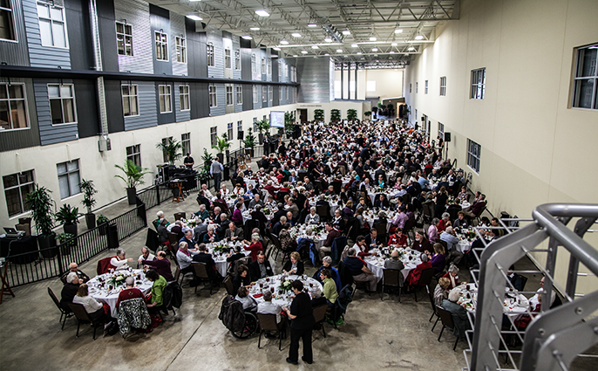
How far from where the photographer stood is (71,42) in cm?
1584

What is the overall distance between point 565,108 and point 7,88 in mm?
16078

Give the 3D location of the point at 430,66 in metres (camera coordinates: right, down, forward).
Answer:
(10.77, -9.73, 34.00)

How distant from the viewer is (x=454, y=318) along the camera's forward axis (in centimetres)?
754

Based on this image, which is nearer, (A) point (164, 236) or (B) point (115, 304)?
(B) point (115, 304)

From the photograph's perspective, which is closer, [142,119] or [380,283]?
[380,283]

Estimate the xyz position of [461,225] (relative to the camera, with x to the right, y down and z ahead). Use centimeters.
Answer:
(464, 115, 1183)

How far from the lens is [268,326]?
7.81 meters

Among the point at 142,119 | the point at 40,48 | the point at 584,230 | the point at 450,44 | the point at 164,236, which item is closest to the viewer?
the point at 584,230

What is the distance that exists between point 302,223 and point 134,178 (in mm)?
9088

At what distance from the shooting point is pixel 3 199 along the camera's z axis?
1326 centimetres

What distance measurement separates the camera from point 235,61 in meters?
33.7

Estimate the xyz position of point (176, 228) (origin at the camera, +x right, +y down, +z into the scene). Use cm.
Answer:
(-354, 123, 1196)

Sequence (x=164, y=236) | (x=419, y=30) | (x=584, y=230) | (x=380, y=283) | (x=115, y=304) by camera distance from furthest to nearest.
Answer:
(x=419, y=30)
(x=164, y=236)
(x=380, y=283)
(x=115, y=304)
(x=584, y=230)

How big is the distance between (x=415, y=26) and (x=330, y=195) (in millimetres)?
21622

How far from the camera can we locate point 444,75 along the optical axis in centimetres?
2684

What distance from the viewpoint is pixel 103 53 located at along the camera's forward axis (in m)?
17.5

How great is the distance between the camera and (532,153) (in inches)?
460

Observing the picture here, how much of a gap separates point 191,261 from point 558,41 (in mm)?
10367

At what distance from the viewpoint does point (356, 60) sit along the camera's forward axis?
200 ft

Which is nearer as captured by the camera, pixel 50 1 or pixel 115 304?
pixel 115 304

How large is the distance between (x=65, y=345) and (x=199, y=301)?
280 cm

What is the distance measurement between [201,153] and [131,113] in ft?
26.2
